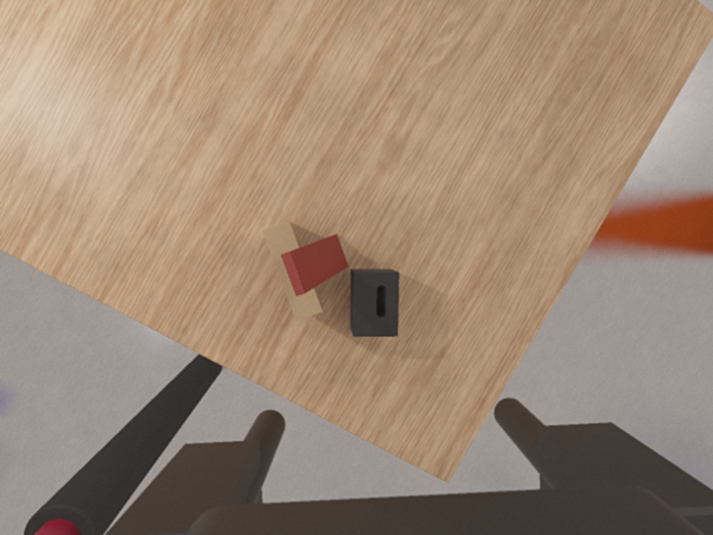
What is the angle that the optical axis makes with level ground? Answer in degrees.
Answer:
83 degrees
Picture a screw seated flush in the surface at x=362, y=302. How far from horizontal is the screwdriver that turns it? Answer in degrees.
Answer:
90 degrees
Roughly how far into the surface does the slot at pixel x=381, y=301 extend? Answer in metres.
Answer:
0.02 m
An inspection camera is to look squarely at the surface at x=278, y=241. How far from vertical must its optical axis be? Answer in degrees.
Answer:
0 degrees
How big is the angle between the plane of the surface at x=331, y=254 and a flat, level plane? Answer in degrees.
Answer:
64 degrees
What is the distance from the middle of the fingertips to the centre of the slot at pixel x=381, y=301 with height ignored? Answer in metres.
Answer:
0.05 m
